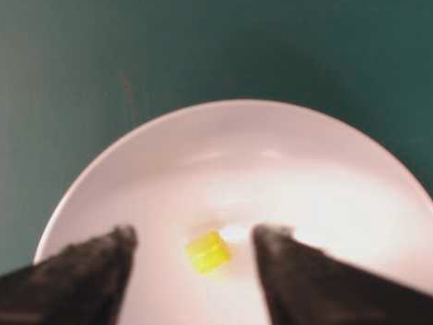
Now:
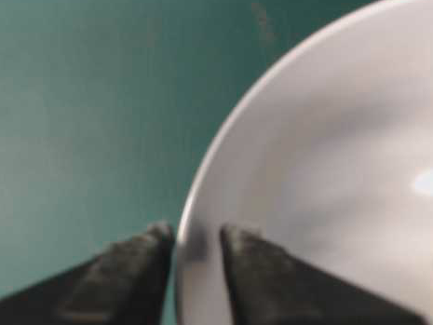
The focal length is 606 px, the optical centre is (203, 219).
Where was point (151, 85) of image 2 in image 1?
[26, 137]
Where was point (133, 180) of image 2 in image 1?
[8, 214]
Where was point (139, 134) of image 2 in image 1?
[14, 177]
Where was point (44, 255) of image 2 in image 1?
out of view
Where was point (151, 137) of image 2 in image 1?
[24, 180]
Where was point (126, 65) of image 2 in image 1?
[6, 119]
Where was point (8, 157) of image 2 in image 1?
out of view
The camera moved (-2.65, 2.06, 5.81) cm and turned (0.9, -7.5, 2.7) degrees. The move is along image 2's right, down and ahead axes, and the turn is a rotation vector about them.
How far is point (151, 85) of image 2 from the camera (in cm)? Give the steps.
In image 1: (26, 137)
Lens distortion: small
With the camera's turn undone = (26, 137) rotated by (-0.9, 7.5, -2.7) degrees = (106, 155)
Parallax in y = 155 - 85 = 70 px
Pixels from centre = 155 - 219 = -64 px
Depth = (focal length * move down - pixels from centre * move ahead) / parallax = (606 * 2.06 - (-64) * 5.81) / 70 = (1248.36 - (-371.84)) / 70 = 1620.2 / 70 = 23.1 cm
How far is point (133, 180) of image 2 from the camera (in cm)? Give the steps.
In image 1: (8, 214)
Lens distortion: small
With the camera's turn undone = (8, 214) rotated by (-0.9, 7.5, -2.7) degrees = (93, 231)
Parallax in y = 231 - 180 = 51 px
Pixels from centre = 231 - 219 = 12 px
Depth = (focal length * move down - pixels from centre * move ahead) / parallax = (606 * 2.06 - 12 * 5.81) / 51 = (1248.36 - 69.72) / 51 = 1178.64 / 51 = 23.1 cm
